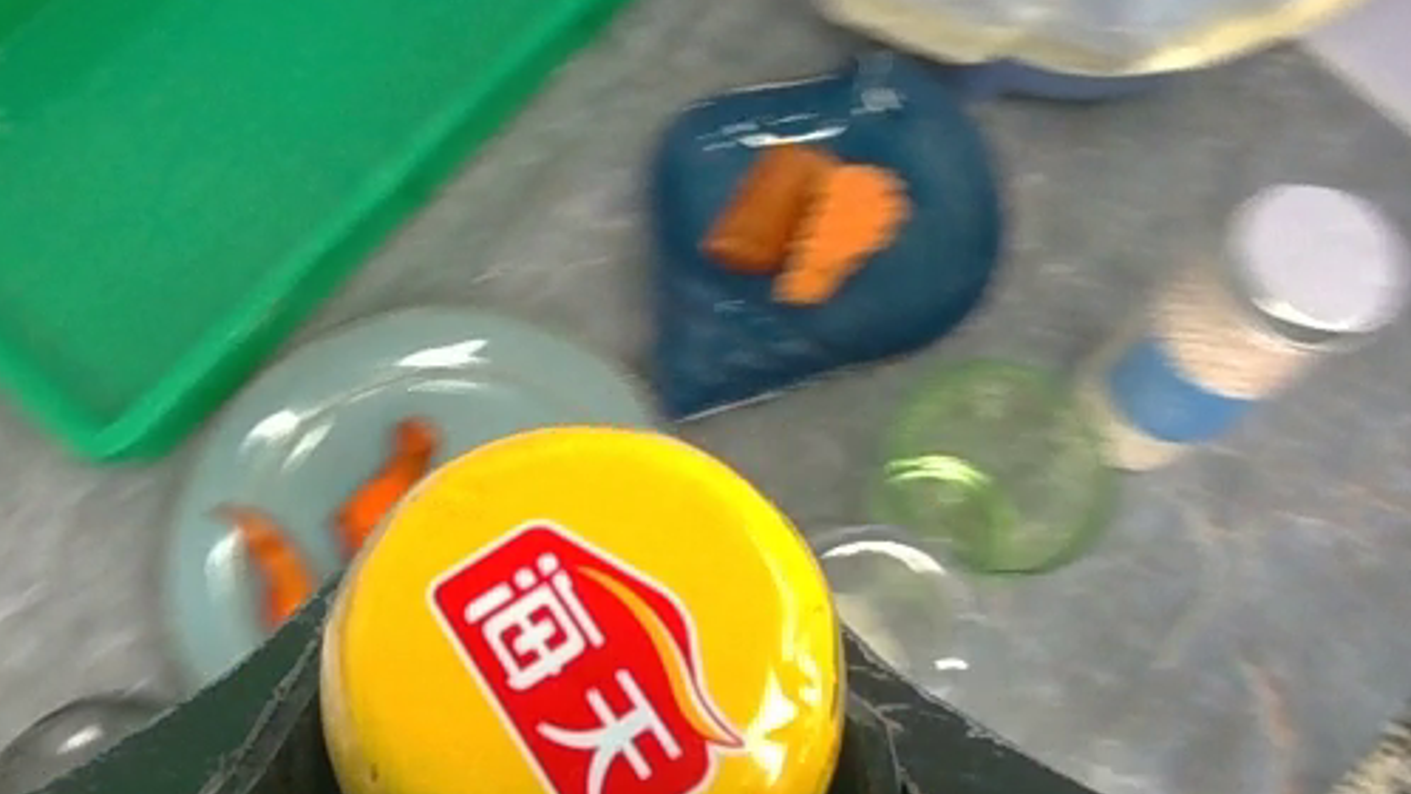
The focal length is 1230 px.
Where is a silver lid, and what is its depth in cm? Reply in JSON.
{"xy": [1321, 270], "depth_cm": 40.9}
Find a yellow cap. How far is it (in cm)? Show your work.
Location: (579, 633)
Edges: (324, 687), (842, 687)
Size in pixels = 842 - 324 = 518 px
Physical size: about 3.7 cm
Depth = focal length * physical size / size in pixels = 1230 * 3.7 / 518 = 8.8 cm
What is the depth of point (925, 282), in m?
0.551
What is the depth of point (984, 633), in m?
0.517
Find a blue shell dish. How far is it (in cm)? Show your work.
Location: (746, 347)
Edges: (656, 270), (994, 176)
Size in pixels = sqrt((994 - 656)^2 + (270 - 176)^2) = 351 px
Physical size: about 16.2 cm
Depth = focal length * physical size / size in pixels = 1230 * 16.2 / 351 = 56.8 cm
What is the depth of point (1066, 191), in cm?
58.8
